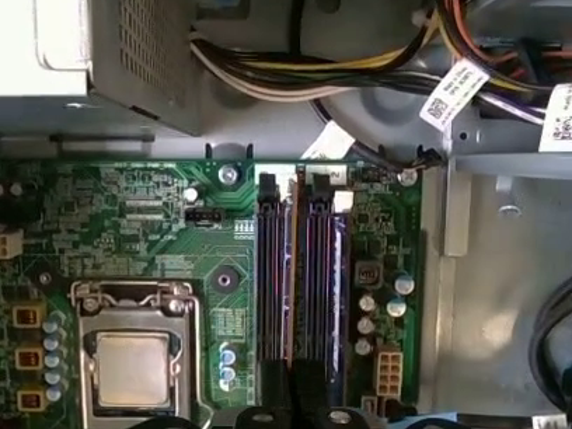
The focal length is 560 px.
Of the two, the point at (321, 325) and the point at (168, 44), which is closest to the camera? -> the point at (168, 44)
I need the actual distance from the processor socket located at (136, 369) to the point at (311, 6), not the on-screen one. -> 0.166m
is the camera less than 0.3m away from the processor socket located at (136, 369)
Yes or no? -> yes
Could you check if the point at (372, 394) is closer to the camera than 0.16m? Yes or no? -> no
